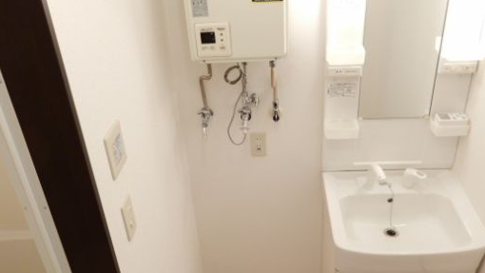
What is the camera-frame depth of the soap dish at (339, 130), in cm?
184.8
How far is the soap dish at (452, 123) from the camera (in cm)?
182.6
